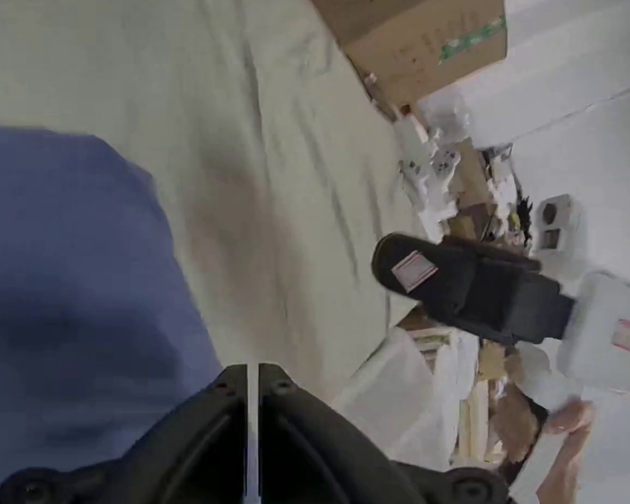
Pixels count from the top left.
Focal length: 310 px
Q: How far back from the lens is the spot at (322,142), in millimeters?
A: 364 millimetres
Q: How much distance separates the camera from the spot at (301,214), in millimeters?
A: 279 millimetres
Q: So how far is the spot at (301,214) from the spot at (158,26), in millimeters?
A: 209 millimetres
